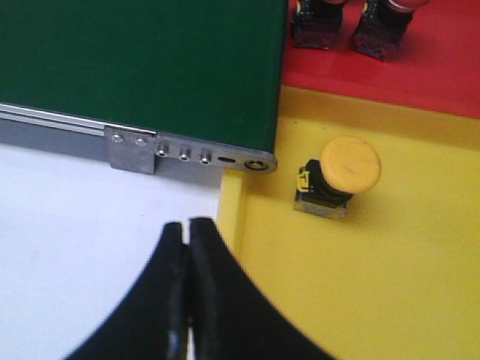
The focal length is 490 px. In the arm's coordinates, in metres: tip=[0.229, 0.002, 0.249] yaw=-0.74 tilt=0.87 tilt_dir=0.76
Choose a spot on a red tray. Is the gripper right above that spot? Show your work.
Red tray: at (448, 64)
Going straight down, the gripper lands at: (166, 348)
Error right in the image ≈ 0.247 m
Error up in the image ≈ 0.225 m
Image right, in the arm's axes = (cos(yaw), sin(yaw)) = (cos(-0.74), sin(-0.74)) = (0.738, -0.674)
Image up, in the arm's axes = (-sin(yaw), cos(yaw)) = (0.674, 0.738)
Move = error right · image right + error up · image up = 0.247 · (0.738, -0.674) + 0.225 · (0.674, 0.738) = (0.334, 0.000) m
Target = tip + move = (0.229, 0.002) + (0.334, 0.000) = (0.563, 0.002) m
Length of the move = √(0.334² + 0.000²) = 0.334 m
Lined up (within 0.02 m)? 0.334 ≥ 0.02, so no
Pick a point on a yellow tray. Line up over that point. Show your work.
Yellow tray: at (396, 286)
Going straight down, the gripper lands at: (166, 348)
Error right in the image ≈ 0.160 m
Error up in the image ≈ 0.038 m
Image right, in the arm's axes = (cos(yaw), sin(yaw)) = (cos(-0.74), sin(-0.74)) = (0.738, -0.674)
Image up, in the arm's axes = (-sin(yaw), cos(yaw)) = (0.674, 0.738)
Move = error right · image right + error up · image up = 0.160 · (0.738, -0.674) + 0.038 · (0.674, 0.738) = (0.144, -0.080) m
Target = tip + move = (0.229, 0.002) + (0.144, -0.080) = (0.373, -0.078) m
Length of the move = √(0.144² + (-0.080)²) = 0.165 m
Lined up already (within 0.02 m)? 0.165 ≥ 0.02, so no
